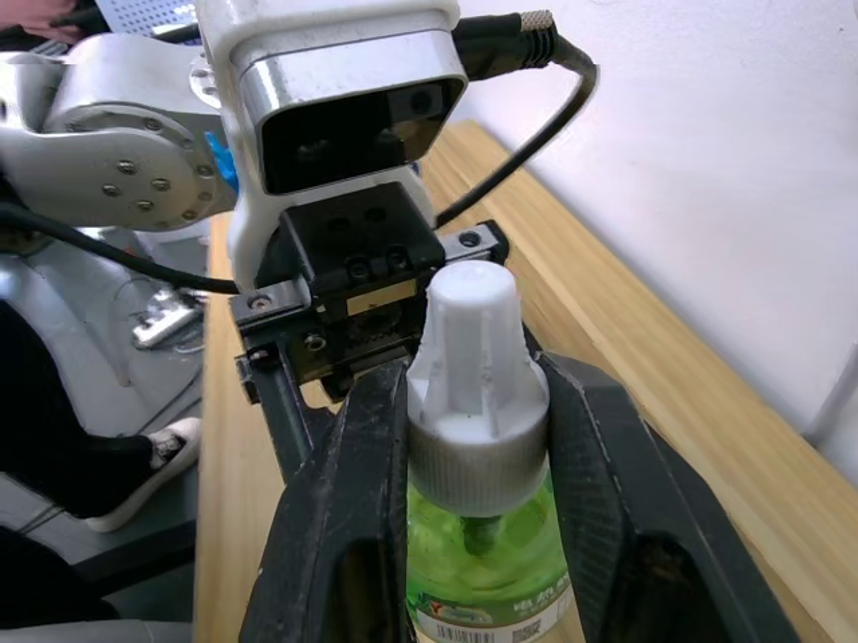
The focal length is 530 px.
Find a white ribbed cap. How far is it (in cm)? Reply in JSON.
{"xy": [469, 377], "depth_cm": 8.3}
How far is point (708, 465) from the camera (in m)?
0.241
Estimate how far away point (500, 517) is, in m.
0.100
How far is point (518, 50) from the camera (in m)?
0.122
